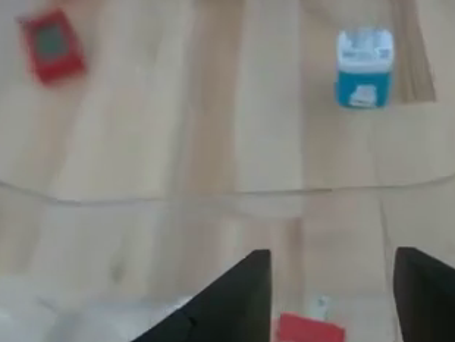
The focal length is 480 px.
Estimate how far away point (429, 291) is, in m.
0.085
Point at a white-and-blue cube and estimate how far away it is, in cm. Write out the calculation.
Position in the image: (364, 69)
Edge pixels: (364, 28), (364, 107)
Apparent size = 107 − 28 = 79 px
Physical size ≈ 4.9 cm
Distance = focal length × physical size ÷ apparent size = 480 × 4.9 ÷ 79 = 29.8 cm
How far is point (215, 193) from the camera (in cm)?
28.6
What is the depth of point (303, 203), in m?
0.278
